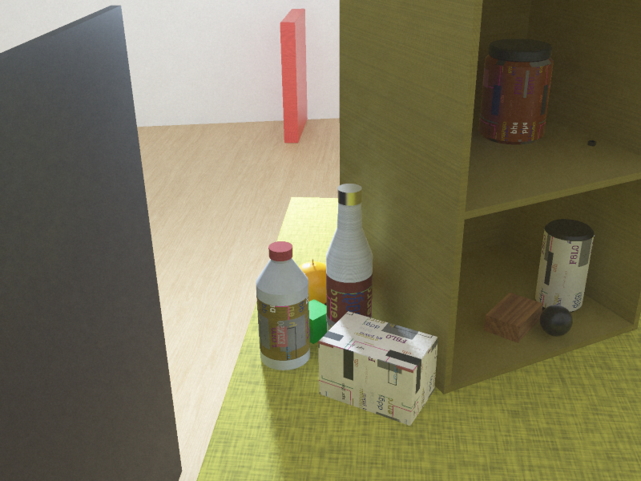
How far off is the block near <513, 317> from the ball near <556, 320>?
Answer: 5.6 cm
In this picture, how far from the camera is the block near <513, 317>?
Answer: 97.7 cm
Give me the range from the camera to the bottle near <283, 310>.
Answer: 89.4 cm
